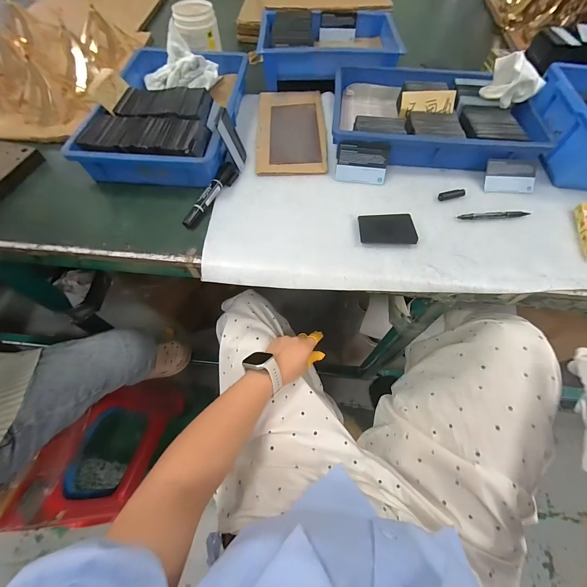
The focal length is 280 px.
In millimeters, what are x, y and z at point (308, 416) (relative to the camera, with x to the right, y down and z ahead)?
(22, 188, 429)

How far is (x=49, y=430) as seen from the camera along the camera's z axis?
1.599 ft

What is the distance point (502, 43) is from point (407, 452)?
3.639 feet

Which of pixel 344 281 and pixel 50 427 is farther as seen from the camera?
pixel 50 427

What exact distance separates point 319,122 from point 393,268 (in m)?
0.360

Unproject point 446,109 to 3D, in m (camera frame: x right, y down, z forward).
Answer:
(0.273, -0.329, 0.503)

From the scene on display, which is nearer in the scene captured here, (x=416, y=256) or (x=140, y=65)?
(x=416, y=256)

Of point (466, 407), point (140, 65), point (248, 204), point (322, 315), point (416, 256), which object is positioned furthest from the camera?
point (322, 315)

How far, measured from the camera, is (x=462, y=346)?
42.2 centimetres

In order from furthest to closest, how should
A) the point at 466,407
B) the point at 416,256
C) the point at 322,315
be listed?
the point at 322,315 → the point at 416,256 → the point at 466,407

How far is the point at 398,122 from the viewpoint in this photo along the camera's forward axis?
491 mm

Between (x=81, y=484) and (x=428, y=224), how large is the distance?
1182mm

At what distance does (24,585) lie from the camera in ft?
0.589

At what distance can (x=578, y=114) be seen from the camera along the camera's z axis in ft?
1.459

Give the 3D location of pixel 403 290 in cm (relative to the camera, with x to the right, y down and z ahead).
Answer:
(16.1, -0.4, 40.9)

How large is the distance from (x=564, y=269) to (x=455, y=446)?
30.1 cm

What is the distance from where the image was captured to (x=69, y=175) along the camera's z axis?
0.528 metres

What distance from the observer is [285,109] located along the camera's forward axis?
1.922ft

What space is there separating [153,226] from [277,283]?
223mm

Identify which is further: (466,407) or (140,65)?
(140,65)

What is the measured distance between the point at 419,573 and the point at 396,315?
0.403 metres

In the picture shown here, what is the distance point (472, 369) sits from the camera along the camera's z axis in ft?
1.262

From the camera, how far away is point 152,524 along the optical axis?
0.259 metres
